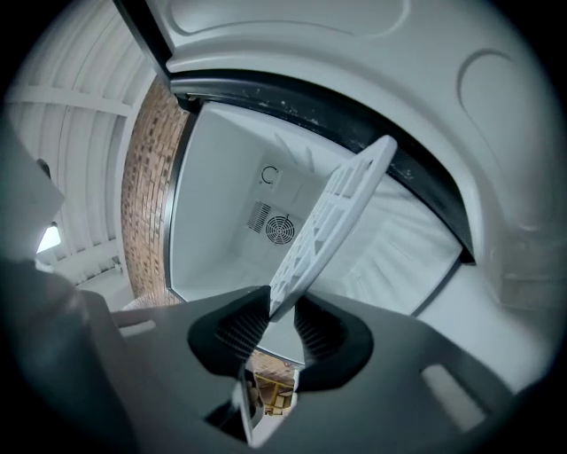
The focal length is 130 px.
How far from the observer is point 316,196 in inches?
12.74

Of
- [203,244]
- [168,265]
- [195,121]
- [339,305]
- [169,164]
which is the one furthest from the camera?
[169,164]

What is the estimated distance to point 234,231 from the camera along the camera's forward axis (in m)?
0.401

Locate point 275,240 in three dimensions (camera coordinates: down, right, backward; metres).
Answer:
(0.049, -0.019, -0.372)

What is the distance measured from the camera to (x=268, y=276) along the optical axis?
0.403m

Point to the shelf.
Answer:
(337, 208)

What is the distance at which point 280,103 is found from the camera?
0.074m

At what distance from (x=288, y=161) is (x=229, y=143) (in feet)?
0.485

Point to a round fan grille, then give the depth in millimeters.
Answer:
(281,231), 359 millimeters

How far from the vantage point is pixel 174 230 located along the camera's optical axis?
0.191 m

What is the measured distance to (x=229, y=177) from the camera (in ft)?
0.846

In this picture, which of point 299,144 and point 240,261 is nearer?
point 299,144

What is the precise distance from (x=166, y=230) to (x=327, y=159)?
27.7 cm

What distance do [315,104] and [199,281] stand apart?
1.285 feet

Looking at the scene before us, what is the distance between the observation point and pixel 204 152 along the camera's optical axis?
168 millimetres

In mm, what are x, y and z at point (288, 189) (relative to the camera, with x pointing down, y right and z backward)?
(-86, 14, -336)

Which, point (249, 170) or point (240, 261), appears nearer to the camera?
point (249, 170)

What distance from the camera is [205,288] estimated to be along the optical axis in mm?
286

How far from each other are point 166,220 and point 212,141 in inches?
5.93
